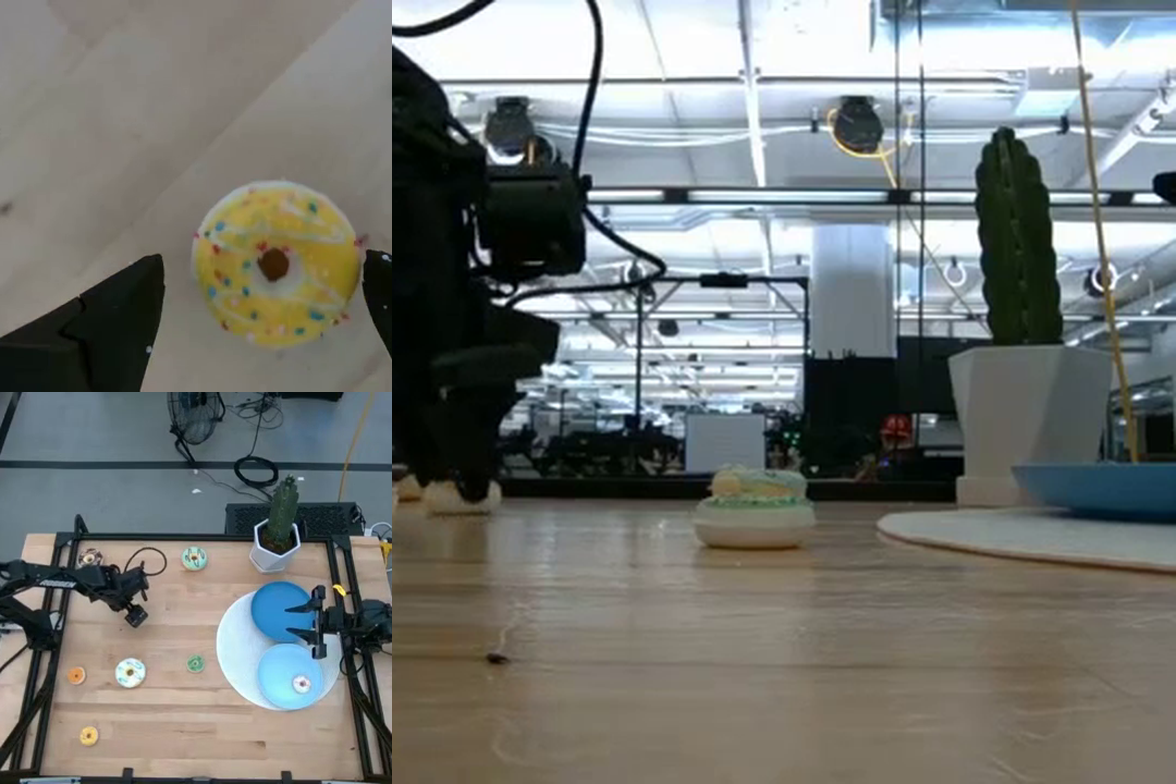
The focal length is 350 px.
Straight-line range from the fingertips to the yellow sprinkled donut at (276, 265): 6 millimeters.
